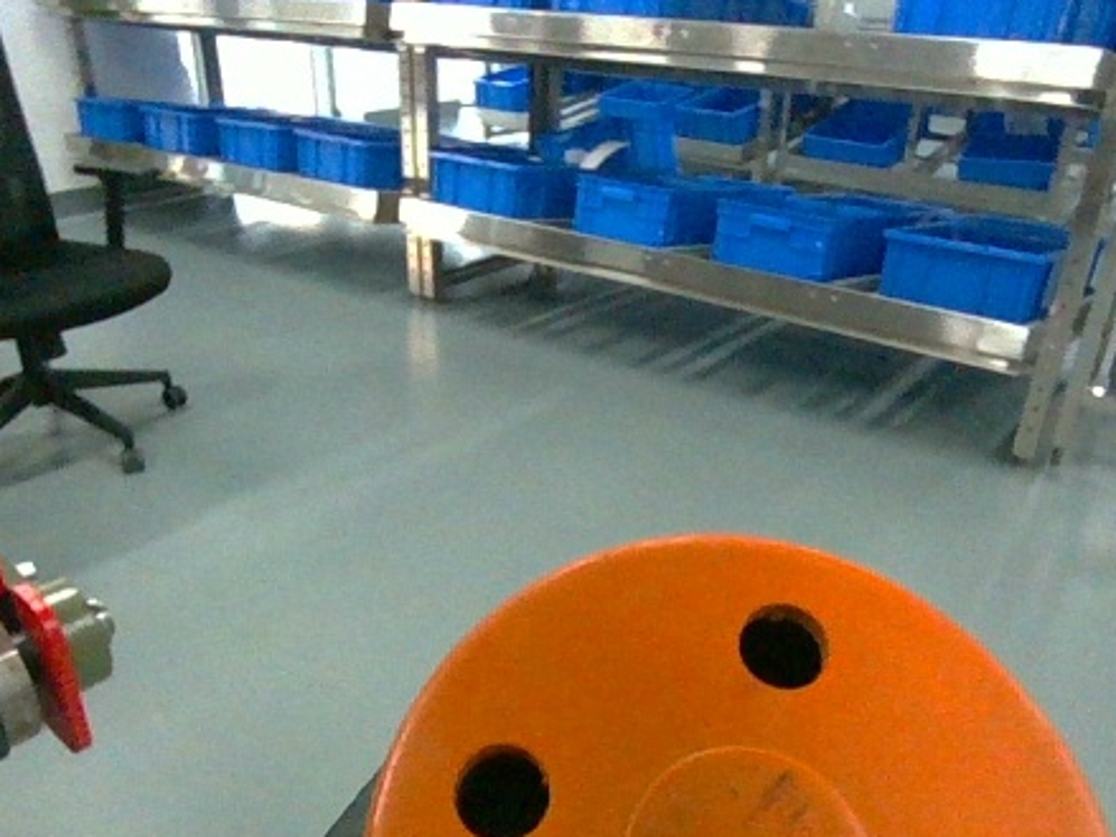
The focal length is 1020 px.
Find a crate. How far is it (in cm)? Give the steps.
Position in the image: (982, 265)
Edge pixels: (885, 245), (1052, 279)
Size in pixels = sqrt((1052 - 885)^2 + (279 - 245)^2) = 170 px
Actual size ≈ 35.7 cm
Distance = focal length * actual size / size in pixels = 1020 * 35.7 / 170 = 214.2 cm
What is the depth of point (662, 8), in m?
2.381
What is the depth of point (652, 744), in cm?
6.8
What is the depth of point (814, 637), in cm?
6.9
